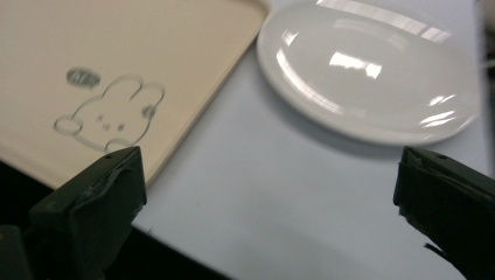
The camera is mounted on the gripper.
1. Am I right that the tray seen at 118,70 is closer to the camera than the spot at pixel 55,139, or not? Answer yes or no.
no
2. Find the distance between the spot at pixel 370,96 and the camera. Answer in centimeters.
23.6 cm
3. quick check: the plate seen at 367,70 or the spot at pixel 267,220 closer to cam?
the spot at pixel 267,220
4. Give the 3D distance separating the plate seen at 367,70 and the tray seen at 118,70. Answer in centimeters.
23.9 cm
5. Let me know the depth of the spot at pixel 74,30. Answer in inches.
10.0 in
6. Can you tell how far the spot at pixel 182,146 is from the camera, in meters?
0.194 m
